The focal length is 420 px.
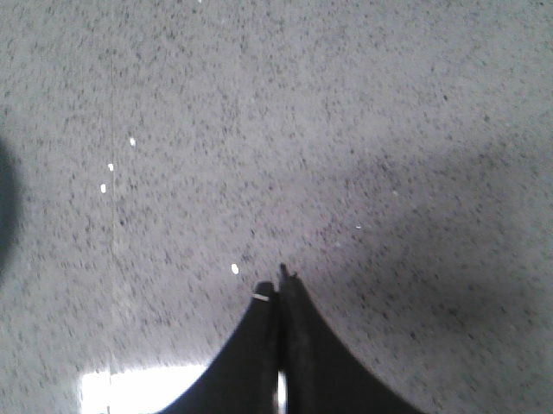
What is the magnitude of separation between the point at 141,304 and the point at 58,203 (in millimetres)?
87

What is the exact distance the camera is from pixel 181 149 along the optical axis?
0.913 feet

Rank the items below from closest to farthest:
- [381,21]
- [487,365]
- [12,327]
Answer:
1. [487,365]
2. [12,327]
3. [381,21]

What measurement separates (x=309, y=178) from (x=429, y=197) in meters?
0.073

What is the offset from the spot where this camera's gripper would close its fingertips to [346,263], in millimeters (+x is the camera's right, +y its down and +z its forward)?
(40, 8, 136)

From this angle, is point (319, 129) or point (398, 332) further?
point (319, 129)

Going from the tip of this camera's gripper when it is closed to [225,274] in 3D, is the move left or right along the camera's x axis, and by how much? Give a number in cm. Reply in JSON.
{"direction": "left", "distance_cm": 3.2}

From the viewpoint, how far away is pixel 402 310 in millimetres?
243

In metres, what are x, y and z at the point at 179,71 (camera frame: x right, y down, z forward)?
(-0.064, -0.086, 0.291)

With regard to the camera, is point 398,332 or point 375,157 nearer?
point 398,332

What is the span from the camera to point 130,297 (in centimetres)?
25.9

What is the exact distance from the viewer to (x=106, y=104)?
29.0cm

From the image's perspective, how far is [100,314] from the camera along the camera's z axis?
0.848 feet

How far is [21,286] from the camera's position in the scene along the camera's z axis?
0.267m

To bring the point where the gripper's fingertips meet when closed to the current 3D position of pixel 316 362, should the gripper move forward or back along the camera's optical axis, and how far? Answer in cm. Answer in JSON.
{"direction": "back", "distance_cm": 4.2}

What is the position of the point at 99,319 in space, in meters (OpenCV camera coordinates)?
(-0.105, 0.074, 0.258)

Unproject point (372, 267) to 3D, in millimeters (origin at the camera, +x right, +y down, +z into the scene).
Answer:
(58, 42, 250)

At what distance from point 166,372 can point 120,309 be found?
0.046 meters

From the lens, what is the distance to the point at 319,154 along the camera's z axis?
269 millimetres

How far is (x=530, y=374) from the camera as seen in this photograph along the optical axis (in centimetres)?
23.0

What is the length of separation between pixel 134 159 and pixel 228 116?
0.222 ft

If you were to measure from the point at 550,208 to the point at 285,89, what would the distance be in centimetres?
17.4

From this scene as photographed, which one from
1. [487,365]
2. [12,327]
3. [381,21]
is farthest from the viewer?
[381,21]

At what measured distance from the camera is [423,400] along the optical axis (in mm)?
232

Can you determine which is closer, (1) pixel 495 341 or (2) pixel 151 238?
(1) pixel 495 341

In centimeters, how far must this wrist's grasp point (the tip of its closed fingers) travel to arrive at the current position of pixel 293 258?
14.0

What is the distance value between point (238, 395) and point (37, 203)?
0.260m
